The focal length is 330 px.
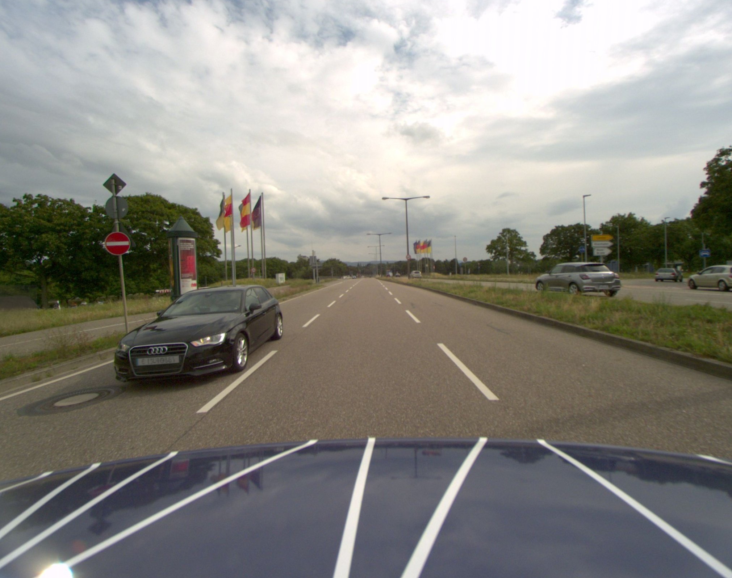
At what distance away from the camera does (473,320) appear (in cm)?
1125

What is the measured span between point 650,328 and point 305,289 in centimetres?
2672

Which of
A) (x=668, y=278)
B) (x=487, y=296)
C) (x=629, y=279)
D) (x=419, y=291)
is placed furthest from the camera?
(x=668, y=278)

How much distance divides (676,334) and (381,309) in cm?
1057

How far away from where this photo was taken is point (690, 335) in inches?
247

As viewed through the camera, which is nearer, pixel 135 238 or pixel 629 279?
pixel 629 279

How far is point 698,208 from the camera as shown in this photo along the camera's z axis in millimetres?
29699

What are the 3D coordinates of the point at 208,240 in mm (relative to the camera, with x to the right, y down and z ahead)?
(-20363, -6364, 42936)

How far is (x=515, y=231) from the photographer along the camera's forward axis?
6989 centimetres

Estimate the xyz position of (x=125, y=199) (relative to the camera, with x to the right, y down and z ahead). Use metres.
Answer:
(-28.01, -10.51, 38.62)

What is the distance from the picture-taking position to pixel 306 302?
66.7 ft

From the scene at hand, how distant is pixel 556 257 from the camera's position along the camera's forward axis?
65.7 meters

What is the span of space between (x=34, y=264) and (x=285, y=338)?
42651 millimetres

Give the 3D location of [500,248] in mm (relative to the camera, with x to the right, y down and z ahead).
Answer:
(28053, -8550, 67768)

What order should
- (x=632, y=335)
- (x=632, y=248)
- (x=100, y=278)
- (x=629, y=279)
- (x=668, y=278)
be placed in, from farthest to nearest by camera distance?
(x=632, y=248) → (x=100, y=278) → (x=668, y=278) → (x=629, y=279) → (x=632, y=335)

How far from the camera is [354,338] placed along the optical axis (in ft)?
27.7

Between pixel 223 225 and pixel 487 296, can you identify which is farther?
pixel 223 225

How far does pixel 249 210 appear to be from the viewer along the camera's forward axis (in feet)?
222

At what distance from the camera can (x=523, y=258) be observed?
230 ft

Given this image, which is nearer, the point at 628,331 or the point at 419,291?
the point at 628,331

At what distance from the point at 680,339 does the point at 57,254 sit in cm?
4694

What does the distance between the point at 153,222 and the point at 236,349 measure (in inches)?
1490

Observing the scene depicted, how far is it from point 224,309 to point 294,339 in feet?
6.24
